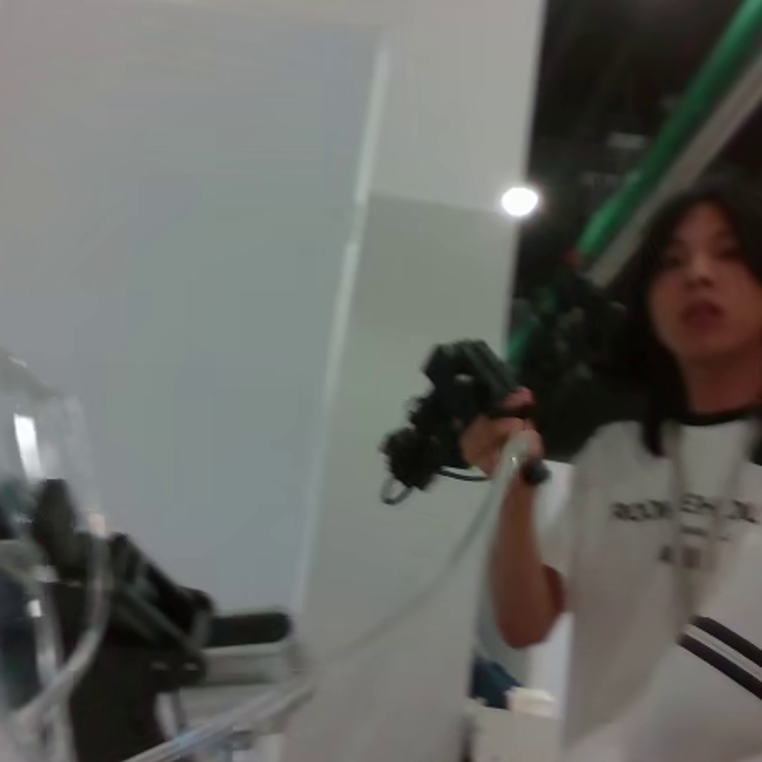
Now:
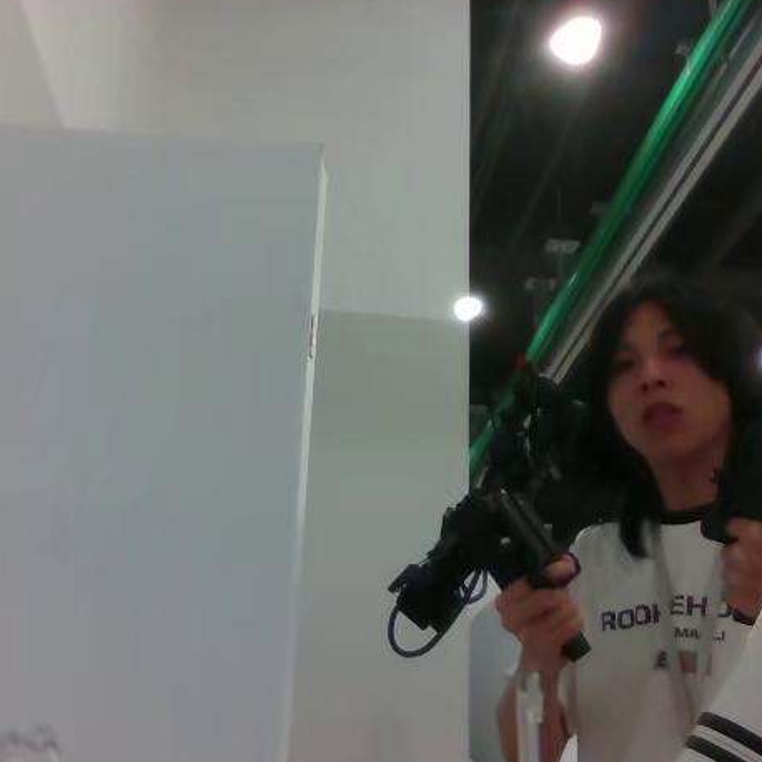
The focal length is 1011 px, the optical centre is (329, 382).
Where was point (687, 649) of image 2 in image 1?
[693, 546]
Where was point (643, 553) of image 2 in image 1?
[661, 452]
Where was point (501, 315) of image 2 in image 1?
[556, 209]
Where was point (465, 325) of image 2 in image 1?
[512, 218]
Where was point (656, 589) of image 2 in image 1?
[670, 487]
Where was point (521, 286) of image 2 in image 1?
[579, 181]
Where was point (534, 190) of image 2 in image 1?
[604, 79]
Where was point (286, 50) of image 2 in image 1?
out of view
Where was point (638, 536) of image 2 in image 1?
[658, 436]
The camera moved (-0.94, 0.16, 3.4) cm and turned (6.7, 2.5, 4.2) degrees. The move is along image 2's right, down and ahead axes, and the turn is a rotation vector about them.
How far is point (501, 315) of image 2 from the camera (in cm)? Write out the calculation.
In image 1: (556, 209)
Lens distortion: small
Corrected for the turn = (556, 209) rotated by (-6.7, -2.5, -4.2) degrees = (499, 316)
Parallax in x = 499 − 501 = -2 px, too small to triangulate
Depth by eye ≈ 589.1 cm
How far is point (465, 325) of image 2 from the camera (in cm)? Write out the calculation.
In image 1: (512, 218)
Lens distortion: small
Corrected for the turn = (512, 218) rotated by (-6.7, -2.5, -4.2) degrees = (457, 327)
Parallax in x = 457 − 465 = -8 px, too small to triangulate
Depth by eye ≈ 214.1 cm
